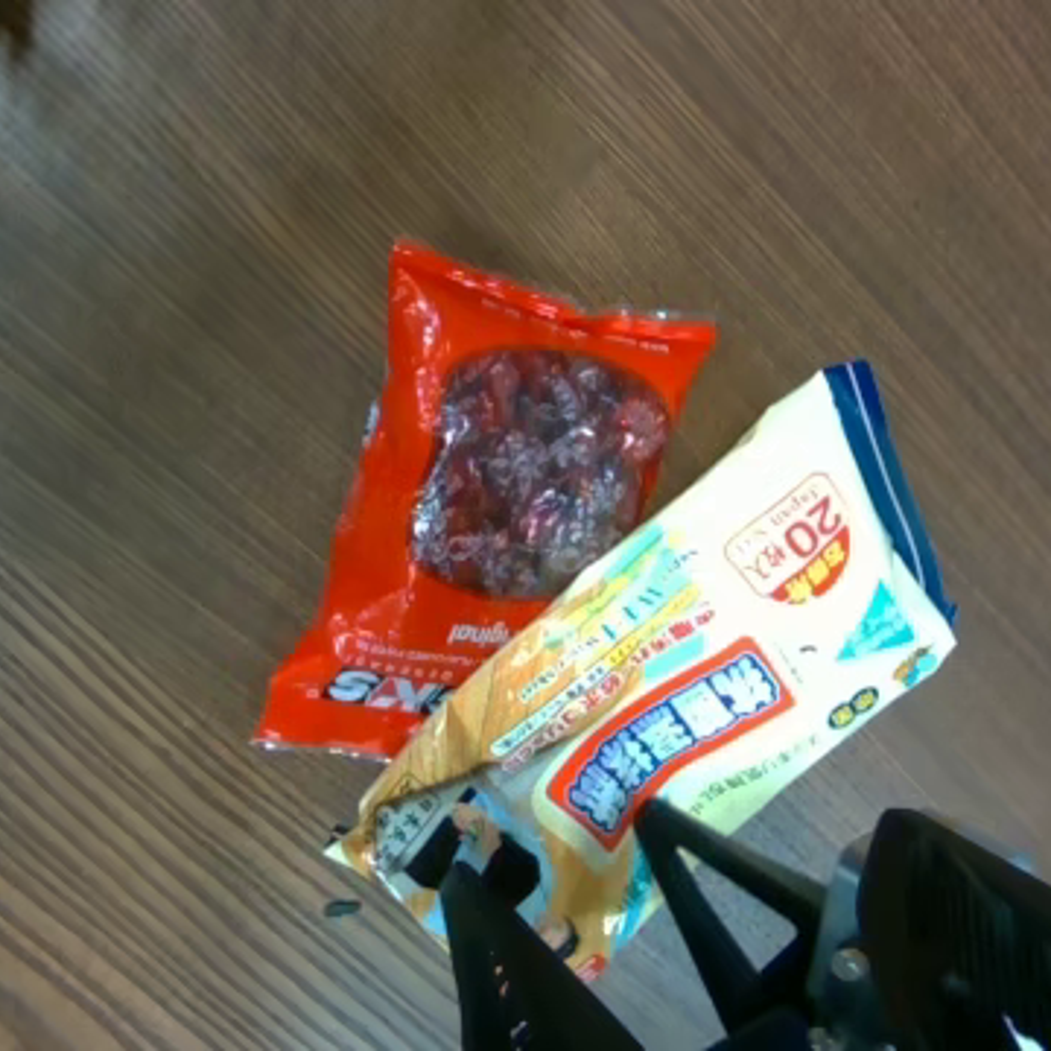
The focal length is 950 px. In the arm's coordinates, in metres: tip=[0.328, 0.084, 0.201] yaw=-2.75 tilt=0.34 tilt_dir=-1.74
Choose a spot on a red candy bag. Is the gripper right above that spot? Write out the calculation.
Red candy bag: pixel (535, 389)
Where the gripper would land: (264, 522)
Gap right in the picture ≈ 0.077 m
Gap up in the picture ≈ 0.043 m
Picture right, in the arm's axes = (cos(yaw), sin(yaw)) = (cos(-2.75), sin(-2.75)) = (-0.924, -0.382)
Picture up, in the arm's axes = (-sin(yaw), cos(yaw)) = (0.382, -0.924)
Move = gap right × picture right + gap up × picture up = 0.077 × (-0.924, -0.382) + 0.043 × (0.382, -0.924) = (-0.055, -0.069) m
Goal = tip + move = (0.328, 0.084) + (-0.055, -0.069) = (0.273, 0.015) m
Length of the move = √((-0.055)² + (-0.069)²) = 0.088 m
Lined up (within 0.02 m)? 0.088 ≥ 0.02, so no
